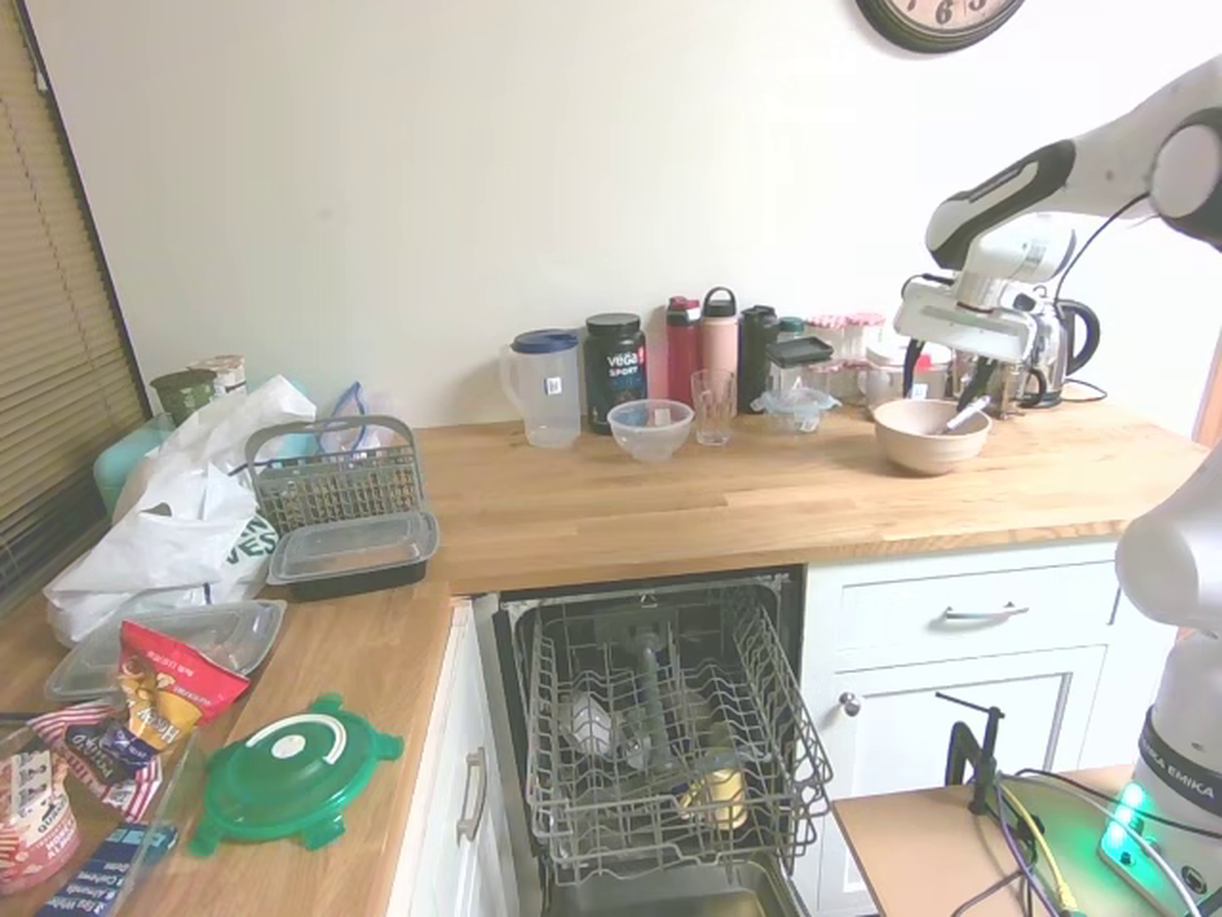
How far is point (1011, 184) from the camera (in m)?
0.864
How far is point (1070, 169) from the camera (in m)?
0.795
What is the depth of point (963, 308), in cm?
111.2
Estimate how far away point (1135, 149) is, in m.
0.720
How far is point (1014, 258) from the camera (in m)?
0.969
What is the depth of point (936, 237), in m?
0.988
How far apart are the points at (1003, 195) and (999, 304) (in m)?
0.251
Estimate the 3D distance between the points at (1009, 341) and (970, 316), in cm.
6.8
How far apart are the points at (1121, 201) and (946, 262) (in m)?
0.233
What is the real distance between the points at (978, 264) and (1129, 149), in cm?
26.2
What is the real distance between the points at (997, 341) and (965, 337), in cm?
4.6
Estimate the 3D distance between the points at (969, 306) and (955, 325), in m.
0.036
